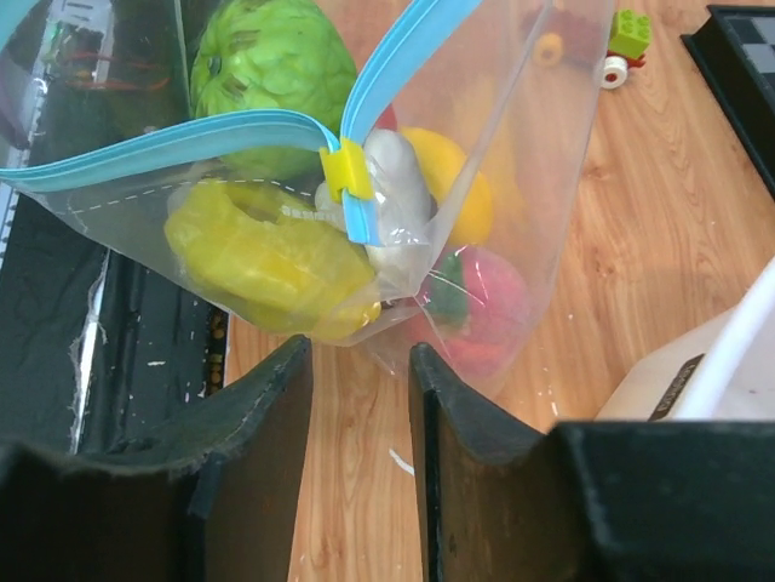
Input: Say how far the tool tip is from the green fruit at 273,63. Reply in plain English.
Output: 3.7 inches.
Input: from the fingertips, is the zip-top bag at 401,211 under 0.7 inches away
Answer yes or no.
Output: No.
